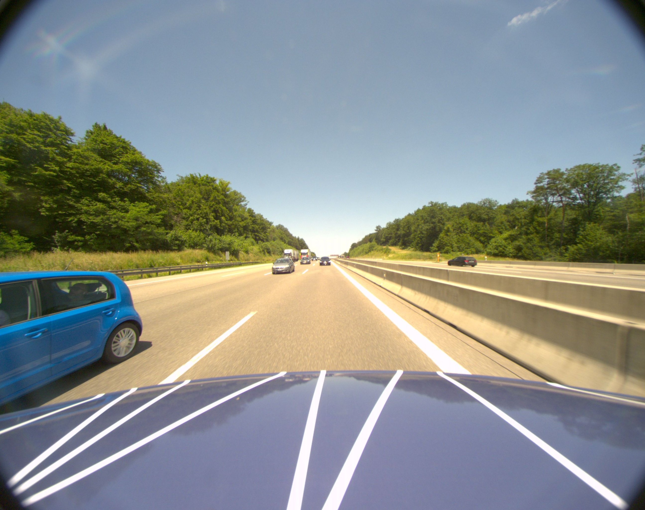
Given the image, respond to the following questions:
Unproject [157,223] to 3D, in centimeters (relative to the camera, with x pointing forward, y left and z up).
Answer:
(3564, 2618, 539)

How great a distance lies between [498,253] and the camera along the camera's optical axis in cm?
5942

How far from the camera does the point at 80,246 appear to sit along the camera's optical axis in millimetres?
27358

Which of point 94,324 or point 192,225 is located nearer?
point 94,324

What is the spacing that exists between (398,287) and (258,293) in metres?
6.19

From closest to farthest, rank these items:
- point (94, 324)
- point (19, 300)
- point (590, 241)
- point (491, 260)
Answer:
1. point (19, 300)
2. point (94, 324)
3. point (491, 260)
4. point (590, 241)

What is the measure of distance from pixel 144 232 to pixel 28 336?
3682 centimetres

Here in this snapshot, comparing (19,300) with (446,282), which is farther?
(446,282)

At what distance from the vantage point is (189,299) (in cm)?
968

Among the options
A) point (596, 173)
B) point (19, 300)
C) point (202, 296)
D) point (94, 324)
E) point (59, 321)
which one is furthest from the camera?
point (596, 173)

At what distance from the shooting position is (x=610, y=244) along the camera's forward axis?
133 ft

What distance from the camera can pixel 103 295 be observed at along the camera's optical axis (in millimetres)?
3620

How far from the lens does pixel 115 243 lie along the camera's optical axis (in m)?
29.6

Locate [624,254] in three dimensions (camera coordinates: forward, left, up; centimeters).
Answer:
(3935, -5228, 48)

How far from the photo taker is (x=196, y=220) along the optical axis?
4913cm

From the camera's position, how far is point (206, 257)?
3946 cm

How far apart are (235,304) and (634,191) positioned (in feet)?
251

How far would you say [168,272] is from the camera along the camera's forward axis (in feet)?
90.9

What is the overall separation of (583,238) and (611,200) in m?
10.9

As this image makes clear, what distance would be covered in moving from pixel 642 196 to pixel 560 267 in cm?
4044

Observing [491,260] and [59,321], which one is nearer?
[59,321]

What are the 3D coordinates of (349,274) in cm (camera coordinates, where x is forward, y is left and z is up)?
(1932, -216, -141)

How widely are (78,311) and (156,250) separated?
1567 inches
